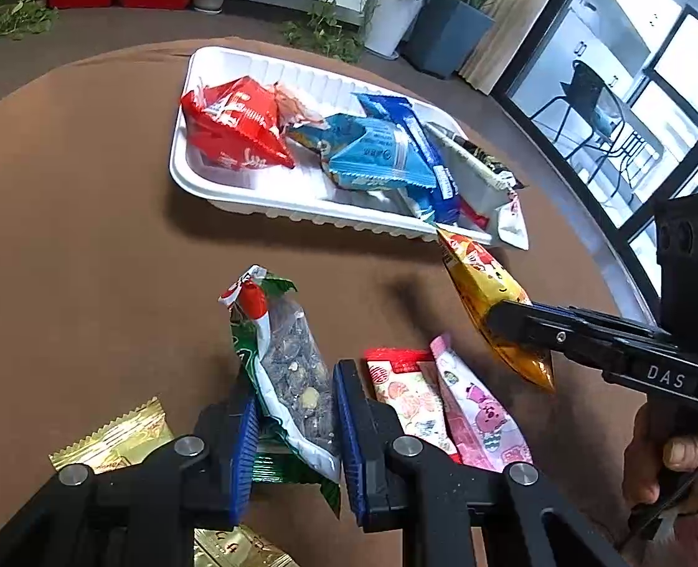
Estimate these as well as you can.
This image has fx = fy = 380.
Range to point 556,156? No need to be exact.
247 cm
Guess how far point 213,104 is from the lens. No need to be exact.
20 cm
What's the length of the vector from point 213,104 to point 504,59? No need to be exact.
282 cm
